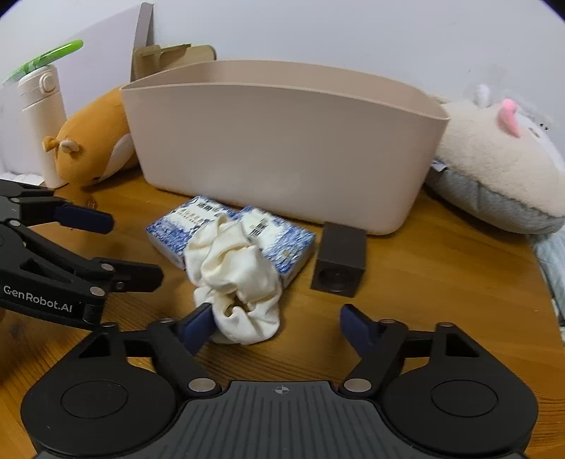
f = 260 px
Prompt: Sweeping your eyes across the image from right to left, which do you reach first, the cream satin scrunchie at (226, 268) or the black block at (340, 263)?
Response: the black block

Prompt: A sideways reach starts at the black block at (340, 263) and ends at the cream satin scrunchie at (226, 268). Which image direction is that, right or left?
Response: left

